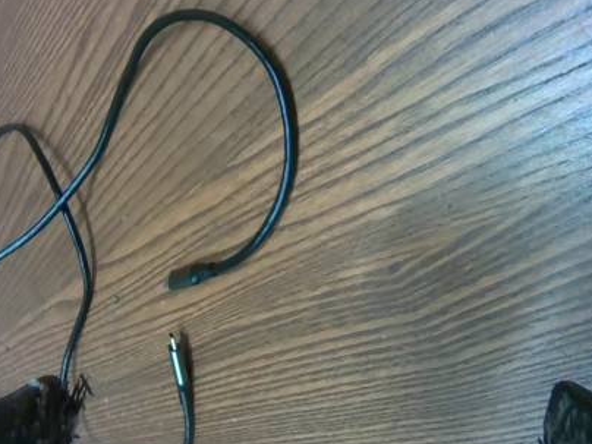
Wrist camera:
Which sits in front relative to the camera, the surface at (68, 98) or the surface at (520, 263)?
(A) the surface at (68, 98)
(B) the surface at (520, 263)
(B)
How far is the surface at (371, 381) from where the picture was taken?
(A) 436 millimeters
(B) 199 millimeters
(B)
Is it the surface at (462, 117) or the surface at (21, 201) that's closer to the camera?
(A) the surface at (462, 117)
(B) the surface at (21, 201)
(A)
Along the viewing direction, how far away is the surface at (135, 387)?
(A) 162 millimeters
(B) 312 millimeters
(B)
How far away does the surface at (353, 232) sit from the point where this was shot?
(A) 193 millimeters
(B) 293 millimeters
(A)
How far does the surface at (462, 117) sit from the surface at (371, 381)?
(A) 113 millimeters
(B) 58 millimeters
(C) 30 millimeters
(A)
What distance separates the surface at (68, 98) from the surface at (21, 201)?
(A) 31 millimeters
(B) 17 millimeters
(C) 107 millimeters
(D) 58 millimeters
(C)
